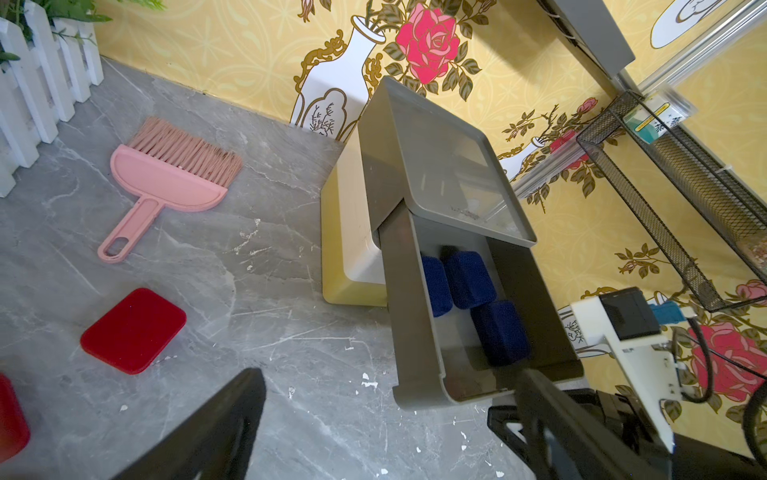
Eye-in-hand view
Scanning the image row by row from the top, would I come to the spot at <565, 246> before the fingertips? Yes
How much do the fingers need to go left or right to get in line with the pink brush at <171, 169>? Left 10.9 in
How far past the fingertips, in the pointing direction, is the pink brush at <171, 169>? 11.0 in
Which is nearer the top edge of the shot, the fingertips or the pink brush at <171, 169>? The pink brush at <171, 169>
